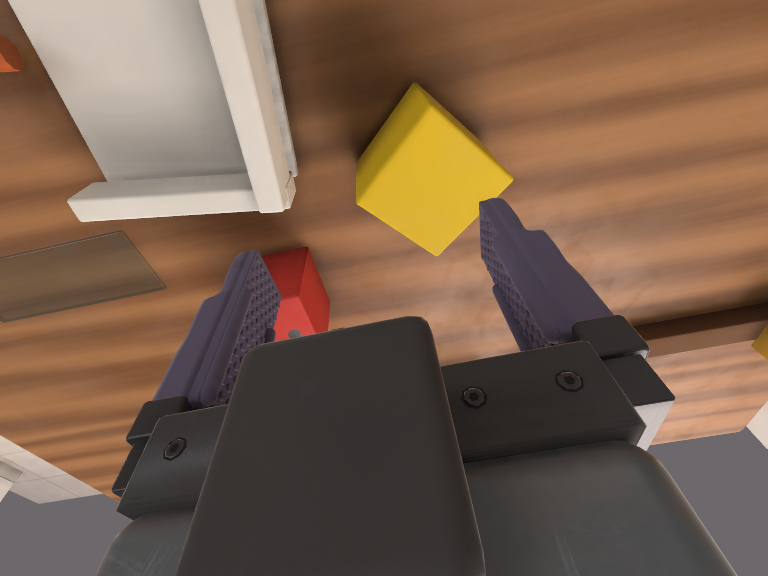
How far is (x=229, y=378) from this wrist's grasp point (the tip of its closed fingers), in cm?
7.7

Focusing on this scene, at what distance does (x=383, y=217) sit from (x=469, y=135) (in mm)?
67

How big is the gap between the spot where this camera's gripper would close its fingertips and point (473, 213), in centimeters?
8.4

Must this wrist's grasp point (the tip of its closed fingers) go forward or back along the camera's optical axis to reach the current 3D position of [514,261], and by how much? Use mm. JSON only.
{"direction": "back", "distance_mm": 46}

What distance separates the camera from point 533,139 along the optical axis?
24.9 centimetres

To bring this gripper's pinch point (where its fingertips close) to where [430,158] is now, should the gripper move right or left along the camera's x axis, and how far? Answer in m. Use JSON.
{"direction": "right", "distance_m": 0.030}

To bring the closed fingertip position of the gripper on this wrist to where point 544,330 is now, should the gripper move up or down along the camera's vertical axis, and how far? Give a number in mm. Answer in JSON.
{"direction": "down", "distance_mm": 27}

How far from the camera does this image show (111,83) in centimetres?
20.7

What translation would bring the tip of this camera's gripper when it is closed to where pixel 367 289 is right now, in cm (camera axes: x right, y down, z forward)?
(-1.0, 1.7, 16.8)

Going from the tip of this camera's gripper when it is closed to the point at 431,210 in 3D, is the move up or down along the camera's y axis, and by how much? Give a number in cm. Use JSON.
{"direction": "up", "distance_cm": 3.0}

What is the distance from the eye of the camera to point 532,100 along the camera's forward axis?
0.23m

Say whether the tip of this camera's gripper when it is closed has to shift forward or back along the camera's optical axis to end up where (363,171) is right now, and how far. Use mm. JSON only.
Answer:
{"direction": "forward", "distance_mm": 63}

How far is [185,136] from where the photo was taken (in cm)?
22.7

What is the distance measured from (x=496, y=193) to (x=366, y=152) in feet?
0.30

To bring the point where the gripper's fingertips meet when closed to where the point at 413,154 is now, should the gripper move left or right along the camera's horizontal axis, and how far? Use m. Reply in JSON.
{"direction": "right", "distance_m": 0.021}

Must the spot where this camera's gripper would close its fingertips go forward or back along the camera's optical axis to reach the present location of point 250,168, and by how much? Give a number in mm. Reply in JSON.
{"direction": "forward", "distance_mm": 32}

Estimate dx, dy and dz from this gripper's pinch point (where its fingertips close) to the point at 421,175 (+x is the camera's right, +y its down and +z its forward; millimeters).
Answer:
(26, -46, 37)

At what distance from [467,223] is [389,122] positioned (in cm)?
8.1

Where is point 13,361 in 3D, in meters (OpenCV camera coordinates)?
(-0.375, 0.074, 0.357)

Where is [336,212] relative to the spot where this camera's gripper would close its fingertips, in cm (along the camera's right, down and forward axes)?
(-3.2, -4.3, 11.8)
